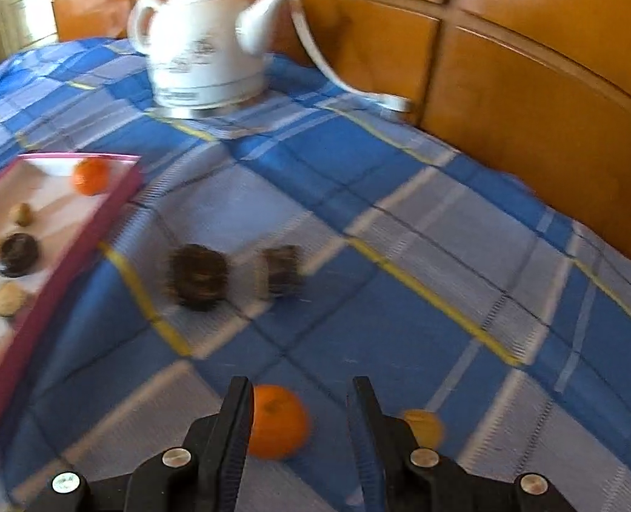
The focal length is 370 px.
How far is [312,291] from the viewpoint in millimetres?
268

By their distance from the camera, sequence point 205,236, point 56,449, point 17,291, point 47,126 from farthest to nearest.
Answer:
point 47,126, point 205,236, point 17,291, point 56,449

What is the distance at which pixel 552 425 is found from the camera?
205mm

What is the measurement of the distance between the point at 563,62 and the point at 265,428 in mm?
429

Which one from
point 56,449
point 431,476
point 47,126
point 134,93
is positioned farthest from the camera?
point 134,93

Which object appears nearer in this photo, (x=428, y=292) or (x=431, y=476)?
(x=431, y=476)

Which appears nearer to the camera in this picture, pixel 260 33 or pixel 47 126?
pixel 260 33

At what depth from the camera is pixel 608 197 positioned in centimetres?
33.0

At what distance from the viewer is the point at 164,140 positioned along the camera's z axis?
0.386 m

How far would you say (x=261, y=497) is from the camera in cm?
17.1

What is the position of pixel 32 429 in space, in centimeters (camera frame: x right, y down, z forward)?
(-17.1, 10.1, 15.9)

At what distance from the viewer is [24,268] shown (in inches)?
9.43

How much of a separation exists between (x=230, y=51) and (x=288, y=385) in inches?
14.30

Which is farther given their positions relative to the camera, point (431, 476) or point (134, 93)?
point (134, 93)

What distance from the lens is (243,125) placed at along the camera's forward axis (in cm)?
41.0

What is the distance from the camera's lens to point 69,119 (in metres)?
0.423

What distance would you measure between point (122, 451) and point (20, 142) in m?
0.466

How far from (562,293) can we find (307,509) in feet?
0.909

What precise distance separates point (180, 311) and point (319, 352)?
10.0 centimetres

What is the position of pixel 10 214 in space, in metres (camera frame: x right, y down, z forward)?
(-0.326, -0.054, 0.300)

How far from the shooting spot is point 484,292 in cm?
27.8

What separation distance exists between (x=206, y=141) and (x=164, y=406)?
275mm

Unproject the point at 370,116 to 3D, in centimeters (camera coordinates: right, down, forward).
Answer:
(7.0, -17.9, 44.8)
